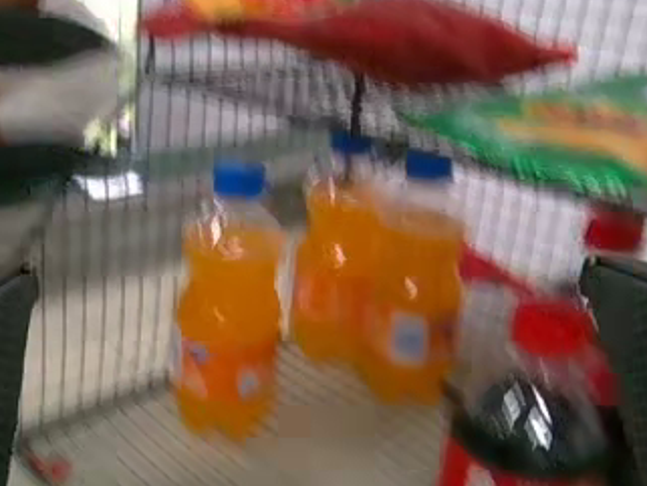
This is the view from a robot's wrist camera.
camera-to-point <158, 13> distance (inches)	14
depth of point <246, 476> (inches)	17
nearer of point <236, 194> and point <299, 281>	point <236, 194>
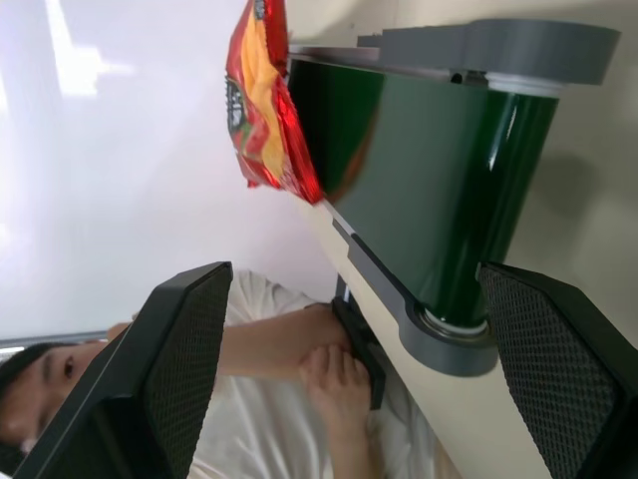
camera-to-point <516, 373> distance (inches)	3
depth of point <410, 284> (inches)	5
nearer of point <526, 375> and point <279, 428>	point <526, 375>
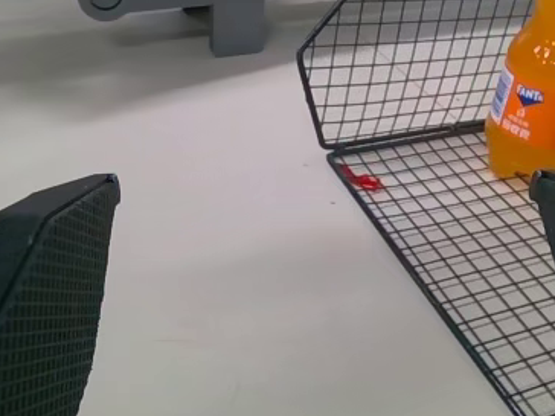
camera-to-point <333, 171> distance (inches)	14
depth of point <195, 0> (inches)	18
nearer of point <32, 226> and point <58, 162>	point <32, 226>
